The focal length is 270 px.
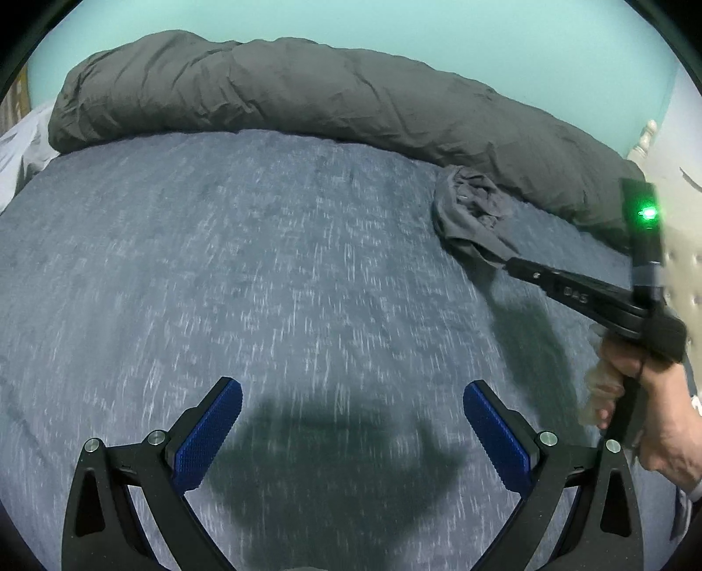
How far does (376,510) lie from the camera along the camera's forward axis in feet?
0.451

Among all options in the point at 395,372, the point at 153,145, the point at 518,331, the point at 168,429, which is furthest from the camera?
the point at 153,145

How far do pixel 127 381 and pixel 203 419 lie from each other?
0.137 meters

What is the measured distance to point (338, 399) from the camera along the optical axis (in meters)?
0.180

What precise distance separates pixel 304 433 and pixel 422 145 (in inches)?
18.50

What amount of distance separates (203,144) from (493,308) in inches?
19.35

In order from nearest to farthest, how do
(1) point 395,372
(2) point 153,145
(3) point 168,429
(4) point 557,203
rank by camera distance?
(3) point 168,429 → (1) point 395,372 → (2) point 153,145 → (4) point 557,203

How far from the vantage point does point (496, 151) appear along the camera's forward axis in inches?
16.76

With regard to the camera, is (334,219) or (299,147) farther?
(299,147)

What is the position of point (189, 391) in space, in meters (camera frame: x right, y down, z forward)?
(-0.113, 0.064, 0.156)

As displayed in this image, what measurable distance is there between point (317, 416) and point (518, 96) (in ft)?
3.118

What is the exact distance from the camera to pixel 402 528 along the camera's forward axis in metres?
0.131

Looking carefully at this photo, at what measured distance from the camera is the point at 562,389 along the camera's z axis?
9.00 inches

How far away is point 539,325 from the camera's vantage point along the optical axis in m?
0.281

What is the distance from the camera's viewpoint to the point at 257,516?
11.9cm

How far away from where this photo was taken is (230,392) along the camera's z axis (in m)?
0.099

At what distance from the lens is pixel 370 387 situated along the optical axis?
0.628ft

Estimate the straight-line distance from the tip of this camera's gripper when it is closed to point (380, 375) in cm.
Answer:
7.5

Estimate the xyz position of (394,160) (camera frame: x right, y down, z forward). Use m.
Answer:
(0.072, -0.238, 0.415)

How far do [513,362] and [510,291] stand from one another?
10.6cm

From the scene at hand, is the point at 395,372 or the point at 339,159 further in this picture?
the point at 339,159

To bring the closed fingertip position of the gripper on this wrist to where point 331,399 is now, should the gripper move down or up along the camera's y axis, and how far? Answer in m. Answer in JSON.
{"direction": "down", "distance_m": 0.034}

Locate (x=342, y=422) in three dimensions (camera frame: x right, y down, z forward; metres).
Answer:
(-0.007, 0.083, 0.171)

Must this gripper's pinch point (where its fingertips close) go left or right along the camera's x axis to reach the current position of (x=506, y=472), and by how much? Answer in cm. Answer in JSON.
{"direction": "right", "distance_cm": 5.2}

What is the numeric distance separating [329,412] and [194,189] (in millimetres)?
302

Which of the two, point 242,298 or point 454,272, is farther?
point 454,272

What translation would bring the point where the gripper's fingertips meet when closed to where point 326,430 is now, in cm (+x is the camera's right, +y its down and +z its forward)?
(-1.7, 5.2, 3.4)
